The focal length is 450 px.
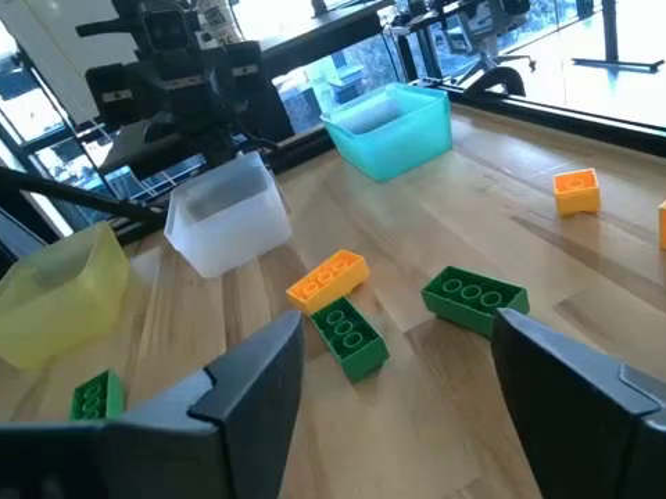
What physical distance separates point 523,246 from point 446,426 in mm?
168

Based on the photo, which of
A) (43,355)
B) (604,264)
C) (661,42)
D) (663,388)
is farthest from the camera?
(661,42)

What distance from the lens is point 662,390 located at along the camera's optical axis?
63 millimetres

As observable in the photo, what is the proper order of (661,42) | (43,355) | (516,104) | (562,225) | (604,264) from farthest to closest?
(661,42) → (516,104) → (43,355) → (562,225) → (604,264)

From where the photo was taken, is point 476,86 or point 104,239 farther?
point 476,86

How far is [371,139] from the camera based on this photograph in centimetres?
51.6

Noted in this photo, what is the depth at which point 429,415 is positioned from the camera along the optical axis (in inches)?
9.97

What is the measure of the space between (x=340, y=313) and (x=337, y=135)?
0.346m

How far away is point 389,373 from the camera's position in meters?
0.291

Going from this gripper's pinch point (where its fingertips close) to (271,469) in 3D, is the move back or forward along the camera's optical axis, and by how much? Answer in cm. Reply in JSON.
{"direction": "back", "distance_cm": 2.7}

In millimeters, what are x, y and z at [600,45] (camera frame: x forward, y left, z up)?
(3355, -2083, 1596)

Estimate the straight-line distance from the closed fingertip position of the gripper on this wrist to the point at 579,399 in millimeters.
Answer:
46

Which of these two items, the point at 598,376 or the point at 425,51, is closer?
the point at 598,376

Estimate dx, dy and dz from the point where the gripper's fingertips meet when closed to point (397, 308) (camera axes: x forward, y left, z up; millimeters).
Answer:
(234, -33, -26)

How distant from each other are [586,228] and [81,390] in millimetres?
416

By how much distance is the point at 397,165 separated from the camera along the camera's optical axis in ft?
1.781

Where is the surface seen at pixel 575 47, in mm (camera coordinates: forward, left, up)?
(3466, -1942, 1619)

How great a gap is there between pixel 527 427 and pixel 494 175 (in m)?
0.409

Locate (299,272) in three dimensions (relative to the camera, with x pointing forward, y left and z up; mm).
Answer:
(444, 32, -22)

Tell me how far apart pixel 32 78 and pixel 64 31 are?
87.1 centimetres

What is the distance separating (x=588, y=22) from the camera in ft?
11.247

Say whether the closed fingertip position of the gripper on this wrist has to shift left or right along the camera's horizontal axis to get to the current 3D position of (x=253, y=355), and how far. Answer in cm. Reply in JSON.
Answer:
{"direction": "left", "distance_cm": 3.1}

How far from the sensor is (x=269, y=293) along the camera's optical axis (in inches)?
16.99

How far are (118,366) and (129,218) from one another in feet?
1.109

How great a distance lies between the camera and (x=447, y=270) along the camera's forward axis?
32.0cm

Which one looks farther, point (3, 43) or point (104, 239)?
point (3, 43)

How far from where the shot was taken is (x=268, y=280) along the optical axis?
1.487 ft
